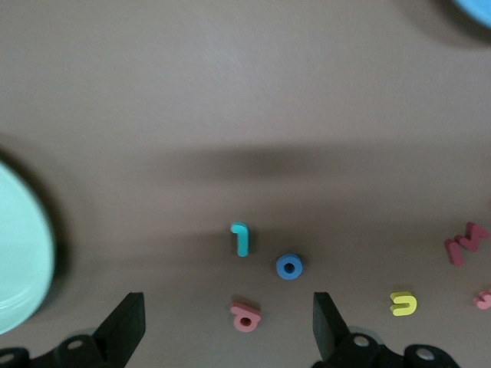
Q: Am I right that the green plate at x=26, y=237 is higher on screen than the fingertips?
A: yes
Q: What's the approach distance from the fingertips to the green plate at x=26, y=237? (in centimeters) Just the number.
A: 11.4
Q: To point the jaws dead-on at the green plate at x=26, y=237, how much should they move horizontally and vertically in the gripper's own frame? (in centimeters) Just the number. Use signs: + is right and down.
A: (-19.8, -0.5)
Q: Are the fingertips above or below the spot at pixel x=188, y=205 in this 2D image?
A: below
